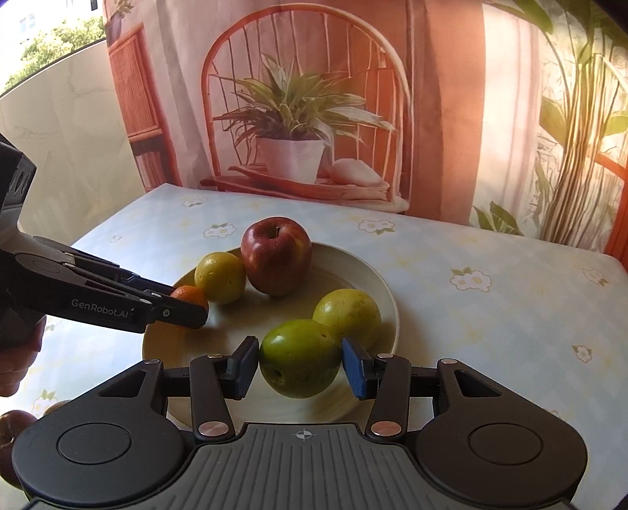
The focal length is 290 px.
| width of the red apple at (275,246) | 5.7 cm. |
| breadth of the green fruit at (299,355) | 4.0 cm. |
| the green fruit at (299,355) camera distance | 12.8 cm. |
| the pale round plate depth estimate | 26.4 cm. |
